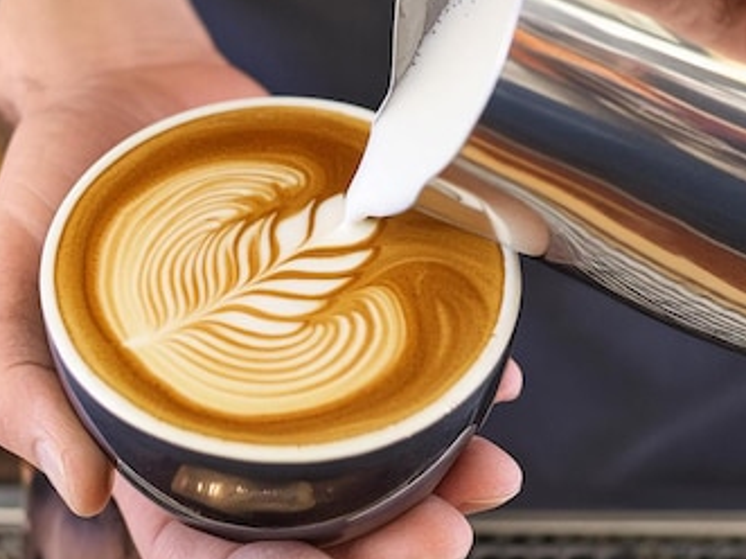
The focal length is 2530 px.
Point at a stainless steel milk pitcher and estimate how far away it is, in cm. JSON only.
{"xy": [695, 98], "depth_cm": 49.2}
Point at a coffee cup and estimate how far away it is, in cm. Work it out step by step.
Position in the image: (271, 323)
Edge pixels: (64, 201), (469, 436)
Span in the image = √((469 − 64)² + (436 − 201)²) = 468 px
Real span ≈ 9.8 cm
Distance = focal length × real span / span in the image = 2530 × 9.8 / 468 = 53.0 cm
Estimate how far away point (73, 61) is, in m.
0.66
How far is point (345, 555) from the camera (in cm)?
53.3
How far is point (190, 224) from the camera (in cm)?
55.7
